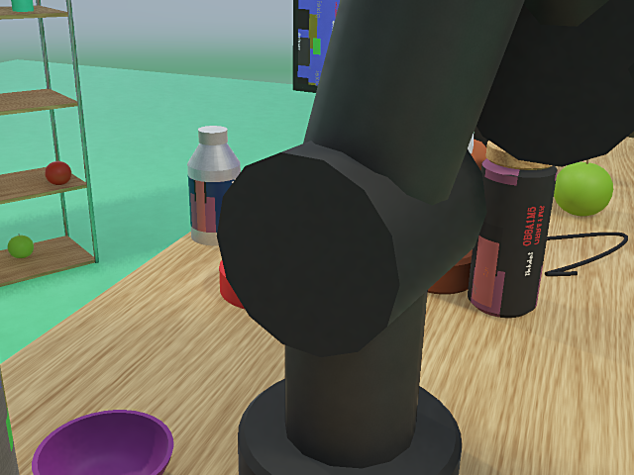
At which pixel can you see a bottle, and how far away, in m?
(210, 181), 0.736 m

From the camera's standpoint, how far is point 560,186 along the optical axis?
852 mm

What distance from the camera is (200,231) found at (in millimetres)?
761

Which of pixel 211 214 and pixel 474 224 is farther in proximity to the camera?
pixel 211 214

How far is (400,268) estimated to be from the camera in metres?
0.313

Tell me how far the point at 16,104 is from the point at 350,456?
6.915 ft

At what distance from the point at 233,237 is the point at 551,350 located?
33.3 cm

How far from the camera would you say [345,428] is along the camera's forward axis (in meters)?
0.385

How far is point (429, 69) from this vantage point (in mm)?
299

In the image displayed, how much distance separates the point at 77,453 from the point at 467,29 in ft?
1.096

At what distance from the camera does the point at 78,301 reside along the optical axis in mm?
2199

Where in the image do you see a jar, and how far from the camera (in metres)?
(511, 235), 0.593 metres

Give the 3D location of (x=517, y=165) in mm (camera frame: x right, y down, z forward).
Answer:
(161, -57, 573)

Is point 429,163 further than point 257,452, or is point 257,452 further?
point 257,452

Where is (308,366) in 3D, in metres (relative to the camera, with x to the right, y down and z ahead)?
(-0.004, 0.068, 0.380)

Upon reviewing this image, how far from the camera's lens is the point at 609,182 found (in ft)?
2.756

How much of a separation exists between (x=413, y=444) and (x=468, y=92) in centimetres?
21.0

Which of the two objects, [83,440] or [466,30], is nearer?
[466,30]

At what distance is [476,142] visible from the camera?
657 mm
